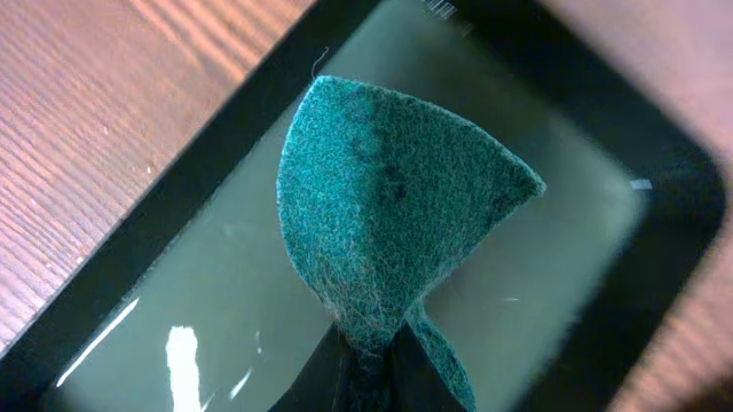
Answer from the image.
> the point at (670, 339) further than 50 cm from cam
Write 1 for yes and 0 for no.
0
> ok so the point at (344, 242) and the point at (529, 207), which one is further away from the camera in this shot
the point at (529, 207)
> I need the actual distance from the green tray at pixel (550, 252) to the point at (344, 242), not the on-screen one.
approximately 14.1 cm
> How far away from the viewer does the green tray at pixel (550, 252) sit?
approximately 18.4 cm
> Give me the range from the camera to the point at (79, 278).
approximately 13.5 cm
> Checking: how far is the point at (117, 92) from my camera right now?
approximately 16.2 cm
> What's the distance from my viewpoint to the point at (305, 263)?
approximately 8.3 cm
> How far is the point at (36, 97) from where the picture was taken?
approximately 15.8 cm
